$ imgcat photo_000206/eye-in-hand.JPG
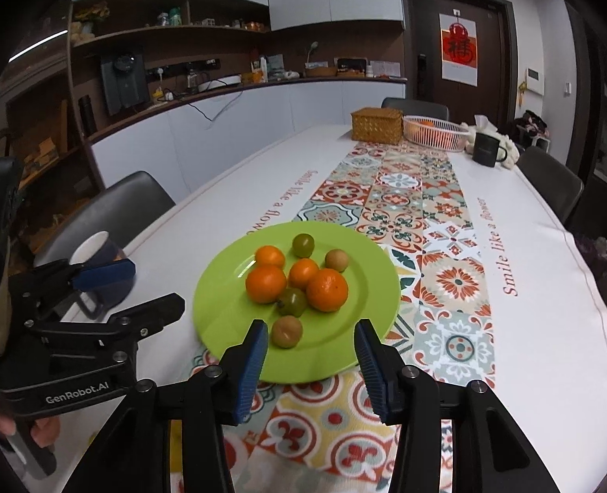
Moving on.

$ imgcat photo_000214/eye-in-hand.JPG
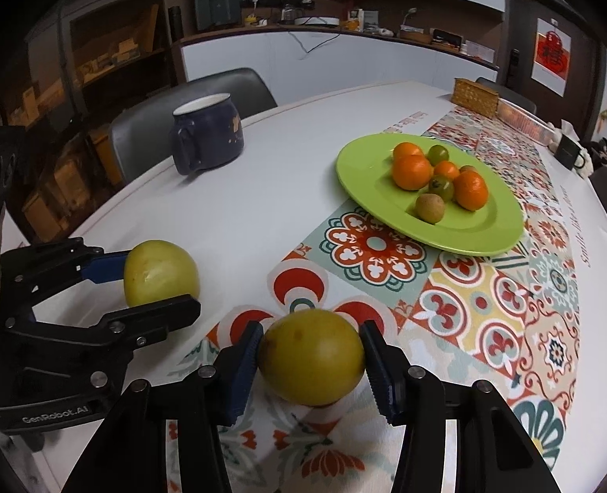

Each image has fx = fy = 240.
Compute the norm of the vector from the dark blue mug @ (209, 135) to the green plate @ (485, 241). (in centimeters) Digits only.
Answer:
30.4
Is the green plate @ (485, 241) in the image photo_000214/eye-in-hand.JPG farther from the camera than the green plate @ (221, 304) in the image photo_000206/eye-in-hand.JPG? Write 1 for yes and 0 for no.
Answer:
0
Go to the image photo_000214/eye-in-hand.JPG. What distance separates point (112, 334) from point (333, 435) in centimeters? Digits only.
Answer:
11.8
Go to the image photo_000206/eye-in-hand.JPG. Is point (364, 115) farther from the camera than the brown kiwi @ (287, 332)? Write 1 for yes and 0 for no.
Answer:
1
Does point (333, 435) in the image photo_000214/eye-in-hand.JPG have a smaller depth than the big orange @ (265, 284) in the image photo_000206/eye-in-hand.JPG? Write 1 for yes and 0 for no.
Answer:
1
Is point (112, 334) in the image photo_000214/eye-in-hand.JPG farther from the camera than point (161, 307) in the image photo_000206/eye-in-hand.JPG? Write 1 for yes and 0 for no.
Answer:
0
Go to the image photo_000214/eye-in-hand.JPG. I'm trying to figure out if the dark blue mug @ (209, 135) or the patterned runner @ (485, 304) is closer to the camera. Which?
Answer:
patterned runner
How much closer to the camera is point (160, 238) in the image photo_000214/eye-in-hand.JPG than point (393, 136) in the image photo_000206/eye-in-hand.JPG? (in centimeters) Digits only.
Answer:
47.1
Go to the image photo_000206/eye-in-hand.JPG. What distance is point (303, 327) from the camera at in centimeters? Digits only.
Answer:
22.0
